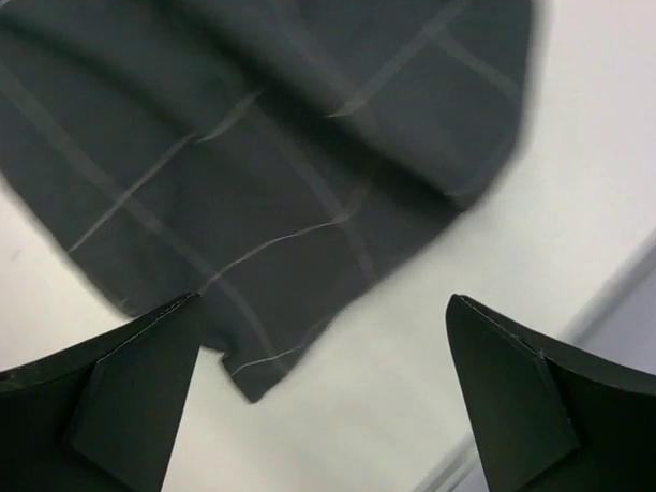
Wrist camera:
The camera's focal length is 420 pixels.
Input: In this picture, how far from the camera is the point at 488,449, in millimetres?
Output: The point at 488,449 sits about 110 millimetres away.
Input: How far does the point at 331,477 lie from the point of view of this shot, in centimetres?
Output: Its depth is about 36.1 centimetres.
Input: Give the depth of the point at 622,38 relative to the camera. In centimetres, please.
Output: Roughly 41.3 centimetres.
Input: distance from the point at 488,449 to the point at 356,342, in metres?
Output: approx 0.258 metres
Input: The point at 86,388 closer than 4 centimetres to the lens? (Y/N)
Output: N
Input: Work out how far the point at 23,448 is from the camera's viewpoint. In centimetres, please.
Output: The point at 23,448 sits about 6.2 centimetres away.
